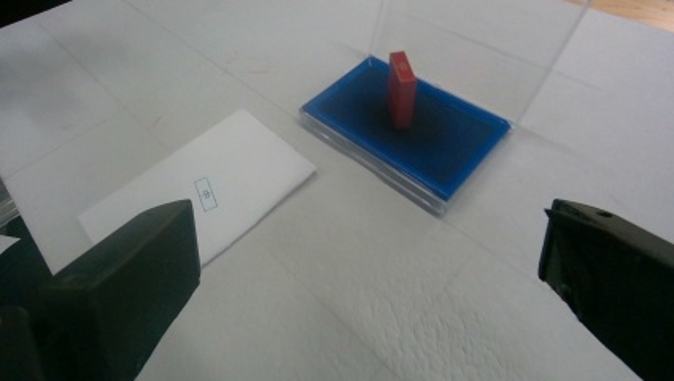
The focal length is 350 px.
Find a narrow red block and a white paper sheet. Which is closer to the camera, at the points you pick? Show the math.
Narrow red block: pixel (401, 75), depth ≈ 22.4 cm
White paper sheet: pixel (237, 170), depth ≈ 25.8 cm
Depths: 22.4 < 25.8
Answer: narrow red block
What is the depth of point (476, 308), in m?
0.19
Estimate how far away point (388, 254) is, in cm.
21.3
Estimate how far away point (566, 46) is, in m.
0.31
